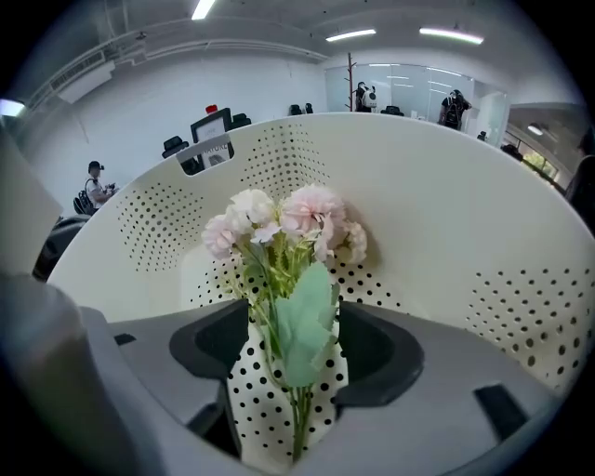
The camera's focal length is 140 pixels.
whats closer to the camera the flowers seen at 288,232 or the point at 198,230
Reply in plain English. The flowers seen at 288,232, I think.
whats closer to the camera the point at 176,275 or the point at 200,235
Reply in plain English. The point at 176,275, I think.
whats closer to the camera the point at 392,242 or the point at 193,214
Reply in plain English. The point at 392,242, I think.
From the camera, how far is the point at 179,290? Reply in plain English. 15.4 cm or so.
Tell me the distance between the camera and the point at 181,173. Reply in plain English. It's 14.5 cm away.
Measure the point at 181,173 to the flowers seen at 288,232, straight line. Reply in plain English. Approximately 16.4 cm.
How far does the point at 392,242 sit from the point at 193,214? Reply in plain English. My estimate is 24.8 cm.
